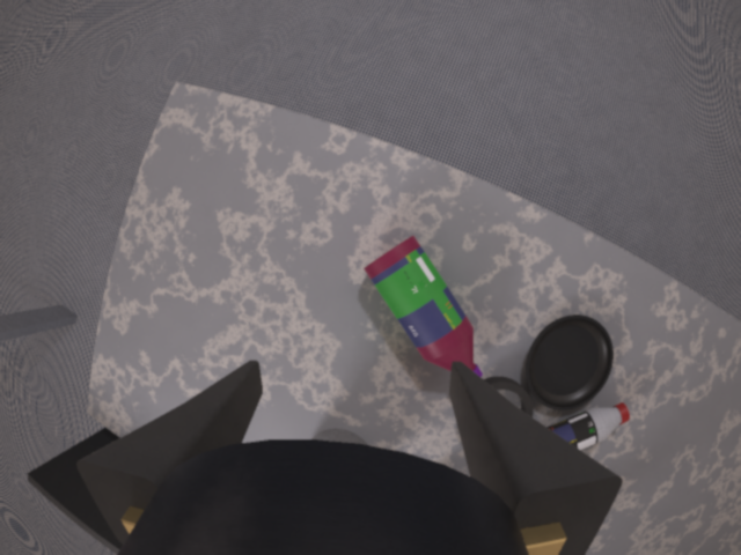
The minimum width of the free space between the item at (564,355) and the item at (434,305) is 64 millimeters.
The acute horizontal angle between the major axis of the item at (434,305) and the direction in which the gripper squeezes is 57°.
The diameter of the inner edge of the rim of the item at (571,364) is 123 millimeters.
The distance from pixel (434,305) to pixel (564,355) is 212 millimeters.
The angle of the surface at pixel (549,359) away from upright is 90°.
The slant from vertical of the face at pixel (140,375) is 90°.
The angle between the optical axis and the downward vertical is 6°.
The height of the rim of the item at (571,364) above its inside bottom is 15 millimeters.
